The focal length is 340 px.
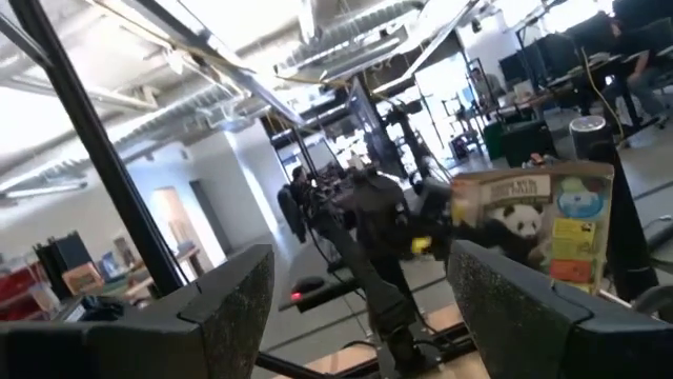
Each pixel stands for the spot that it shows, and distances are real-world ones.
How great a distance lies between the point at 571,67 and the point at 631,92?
65.2 centimetres

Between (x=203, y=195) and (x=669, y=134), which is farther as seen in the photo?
(x=203, y=195)

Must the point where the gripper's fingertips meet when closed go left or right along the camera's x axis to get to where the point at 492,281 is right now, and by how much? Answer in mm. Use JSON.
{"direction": "right", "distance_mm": 29}

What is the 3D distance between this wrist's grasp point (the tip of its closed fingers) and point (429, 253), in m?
0.41

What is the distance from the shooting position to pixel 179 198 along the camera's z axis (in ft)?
15.08

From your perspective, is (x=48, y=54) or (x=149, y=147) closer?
(x=48, y=54)

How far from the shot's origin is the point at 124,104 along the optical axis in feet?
12.05

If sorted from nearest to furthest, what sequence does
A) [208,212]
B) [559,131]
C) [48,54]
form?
[48,54] → [559,131] → [208,212]

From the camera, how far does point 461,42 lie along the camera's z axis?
469.2 cm

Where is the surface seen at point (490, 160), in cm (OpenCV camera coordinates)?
(209.8, -42.2, 454.1)

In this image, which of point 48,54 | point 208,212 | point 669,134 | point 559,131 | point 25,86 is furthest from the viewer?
point 208,212

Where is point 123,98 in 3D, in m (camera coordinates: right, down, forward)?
(-2.216, -0.986, 3.555)

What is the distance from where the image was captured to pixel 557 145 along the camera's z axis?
4.11 meters

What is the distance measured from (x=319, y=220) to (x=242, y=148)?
14.691 ft

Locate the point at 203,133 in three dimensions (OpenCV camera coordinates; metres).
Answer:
(-1.888, -0.851, 4.913)

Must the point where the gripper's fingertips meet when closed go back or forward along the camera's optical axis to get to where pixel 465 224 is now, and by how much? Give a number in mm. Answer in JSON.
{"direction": "forward", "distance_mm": 344}

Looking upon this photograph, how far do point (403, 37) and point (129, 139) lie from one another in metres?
3.78

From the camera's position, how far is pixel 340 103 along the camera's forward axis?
4.93 meters

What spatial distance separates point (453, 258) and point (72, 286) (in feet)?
11.27

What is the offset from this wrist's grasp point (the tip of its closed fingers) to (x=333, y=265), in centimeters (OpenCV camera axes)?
(-1.1, 24.9, 112.7)

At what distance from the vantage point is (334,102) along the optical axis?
4939 mm

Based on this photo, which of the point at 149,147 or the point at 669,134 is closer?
the point at 669,134

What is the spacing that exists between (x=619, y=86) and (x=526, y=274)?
497.6 cm

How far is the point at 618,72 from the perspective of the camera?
3.75 metres

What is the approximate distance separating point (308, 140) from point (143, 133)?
84.05 inches

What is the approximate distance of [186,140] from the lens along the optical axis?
4901 mm

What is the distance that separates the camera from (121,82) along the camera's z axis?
3.43m
